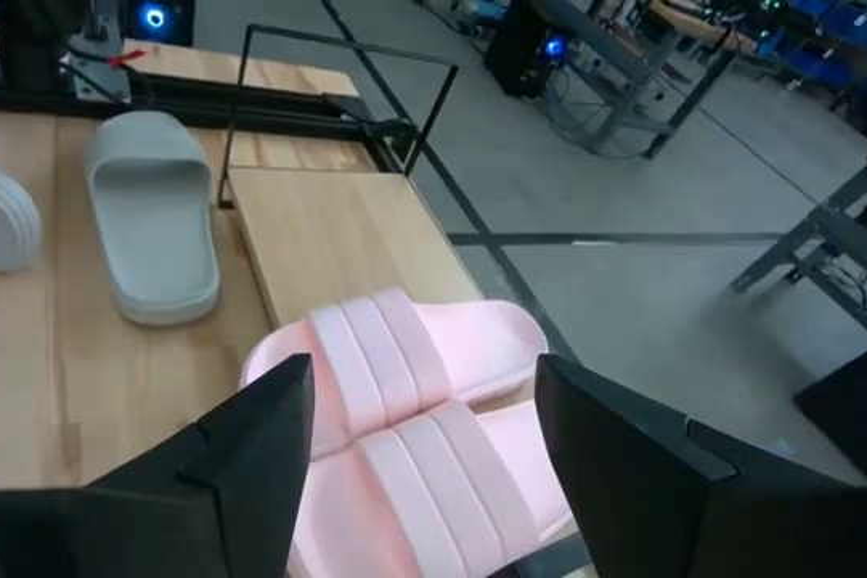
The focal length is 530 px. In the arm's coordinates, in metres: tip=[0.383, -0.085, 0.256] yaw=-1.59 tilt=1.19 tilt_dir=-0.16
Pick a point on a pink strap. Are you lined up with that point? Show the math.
Pink strap: pixel (450, 488)
Going straight down, the gripper lands: below the image
Offset right in the image ≈ 0.081 m
Offset up in the image ≈ 0.061 m
Image right, in the arm's axes = (cos(yaw), sin(yaw)) = (cos(-1.59), sin(-1.59)) = (-0.019, -1.000)
Image up, in the arm's axes = (-sin(yaw), cos(yaw)) = (1.000, -0.019)
Move = offset right × image right + offset up × image up = 0.081 × (-0.019, -1.000) + 0.061 × (1.000, -0.019) = (0.059, -0.082) m
Goal = tip + move = (0.383, -0.085) + (0.059, -0.082) = (0.442, -0.167) m
Distance to move = √(0.059² + (-0.082)²) = 0.101 m
Lined up (within 0.02 m)? 0.101 ≥ 0.02, so no
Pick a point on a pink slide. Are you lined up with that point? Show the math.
Pink slide: pixel (408, 354)
Going straight down, the gripper lands: below the image
Offset right in the image ≈ 0.057 m
Offset up in the image ≈ 0.144 m
Image right, in the arm's axes = (cos(yaw), sin(yaw)) = (cos(-1.59), sin(-1.59)) = (-0.019, -1.000)
Image up, in the arm's axes = (-sin(yaw), cos(yaw)) = (1.000, -0.019)
Move = offset right × image right + offset up × image up = 0.057 × (-0.019, -1.000) + 0.144 × (1.000, -0.019) = (0.143, -0.060) m
Goal = tip + move = (0.383, -0.085) + (0.143, -0.060) = (0.526, -0.145) m
Distance to move = √(0.143² + (-0.060)²) = 0.155 m
Lined up (within 0.02 m)? 0.155 ≥ 0.02, so no
